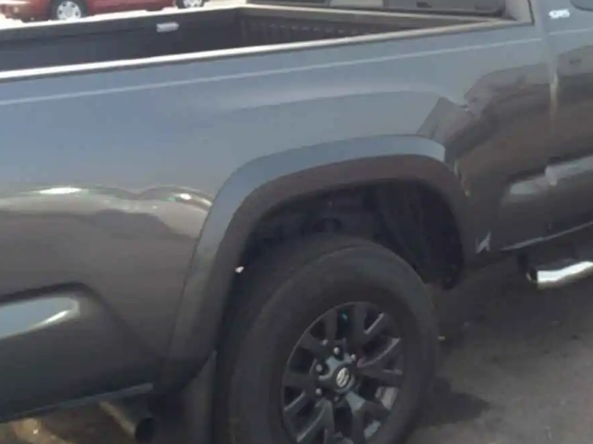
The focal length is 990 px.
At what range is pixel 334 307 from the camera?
10.4ft

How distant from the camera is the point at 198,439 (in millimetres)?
3044

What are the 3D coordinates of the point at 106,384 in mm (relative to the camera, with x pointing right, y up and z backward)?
(-538, -462, -2847)

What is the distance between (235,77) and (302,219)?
656 mm

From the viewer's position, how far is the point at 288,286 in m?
3.05

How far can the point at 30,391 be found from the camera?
8.92ft

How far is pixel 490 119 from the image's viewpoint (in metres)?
3.47

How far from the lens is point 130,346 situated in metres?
2.81

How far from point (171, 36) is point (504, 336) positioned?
2.12 m

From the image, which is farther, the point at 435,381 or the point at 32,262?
the point at 435,381

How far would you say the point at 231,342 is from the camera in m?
3.02

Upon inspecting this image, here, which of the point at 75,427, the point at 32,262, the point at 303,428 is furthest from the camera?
the point at 75,427

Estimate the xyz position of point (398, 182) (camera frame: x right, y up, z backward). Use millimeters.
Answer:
(341, 132, -3305)

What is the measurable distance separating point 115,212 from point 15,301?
345 millimetres

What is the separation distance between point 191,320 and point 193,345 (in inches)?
3.4

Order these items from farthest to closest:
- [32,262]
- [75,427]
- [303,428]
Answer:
[75,427] > [303,428] > [32,262]

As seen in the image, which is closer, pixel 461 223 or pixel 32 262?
pixel 32 262

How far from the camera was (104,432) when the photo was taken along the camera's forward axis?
154 inches

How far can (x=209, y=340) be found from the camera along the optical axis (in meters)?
2.94

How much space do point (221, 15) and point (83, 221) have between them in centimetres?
257

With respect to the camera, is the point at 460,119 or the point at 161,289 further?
the point at 460,119

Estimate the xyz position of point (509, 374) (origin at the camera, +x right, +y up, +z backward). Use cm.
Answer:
(90, -64, -414)

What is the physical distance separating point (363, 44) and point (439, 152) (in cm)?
45
